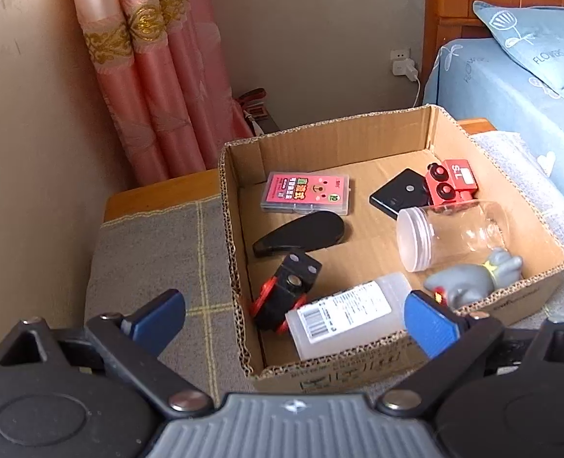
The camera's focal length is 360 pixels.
Question: depth from camera for the point at (513, 102)
Tell me briefly.
Answer: Around 734 millimetres.

Question: How far apart are the point at (284, 348) and the point at (64, 257) in real space, point to point? Tell me briefly.
Answer: They're about 265 millimetres apart.

Question: distance camera the point at (546, 121)
Tell me briefly.
Answer: Roughly 641 millimetres.

Question: Identify the one closer to the camera: the point at (160, 199) or the point at (284, 348). Tell me briefly.
Answer: Looks like the point at (284, 348).

